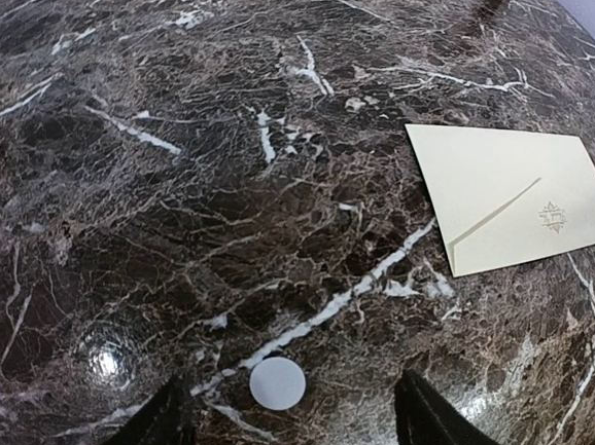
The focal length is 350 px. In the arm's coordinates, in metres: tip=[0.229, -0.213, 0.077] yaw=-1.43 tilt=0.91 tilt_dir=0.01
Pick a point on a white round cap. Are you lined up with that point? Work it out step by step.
White round cap: at (278, 382)
Where the gripper would land if lowered vertically: (272, 385)
Error right in the image ≈ 0.003 m
Error up in the image ≈ 0.002 m
Image right, in the arm's axes = (cos(yaw), sin(yaw)) = (cos(-1.43), sin(-1.43)) = (0.140, -0.990)
Image up, in the arm's axes = (-sin(yaw), cos(yaw)) = (0.990, 0.140)
Move = error right × image right + error up × image up = 0.003 × (0.140, -0.990) + 0.002 × (0.990, 0.140) = (0.002, -0.003) m
Target = tip + move = (0.229, -0.213) + (0.002, -0.003) = (0.231, -0.216) m
Length of the move = √(0.002² + (-0.003)²) = 0.004 m
Lined up (within 0.02 m)? 0.004 < 0.02, so yes
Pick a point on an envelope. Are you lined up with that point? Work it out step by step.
Envelope: at (518, 197)
Where the gripper would land if lowered vertically: (272, 385)
Error right in the image ≈ 0.177 m
Error up in the image ≈ 0.109 m
Image right, in the arm's axes = (cos(yaw), sin(yaw)) = (cos(-1.43), sin(-1.43)) = (0.140, -0.990)
Image up, in the arm's axes = (-sin(yaw), cos(yaw)) = (0.990, 0.140)
Move = error right × image right + error up × image up = 0.177 × (0.140, -0.990) + 0.109 × (0.990, 0.140) = (0.133, -0.160) m
Target = tip + move = (0.229, -0.213) + (0.133, -0.160) = (0.362, -0.373) m
Length of the move = √(0.133² + (-0.160)²) = 0.208 m
Lined up (within 0.02 m)? 0.208 ≥ 0.02, so no
